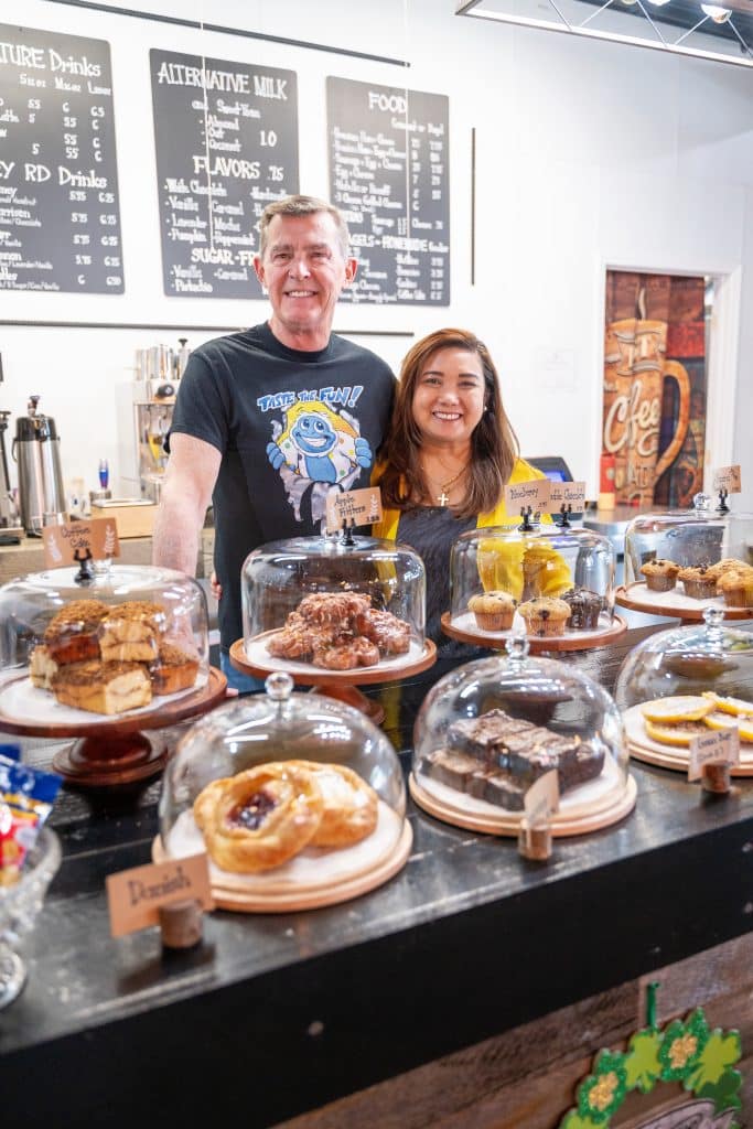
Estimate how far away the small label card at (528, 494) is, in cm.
209.0
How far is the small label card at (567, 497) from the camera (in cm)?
211.3
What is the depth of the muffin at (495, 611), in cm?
210.9
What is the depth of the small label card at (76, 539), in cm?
163.6
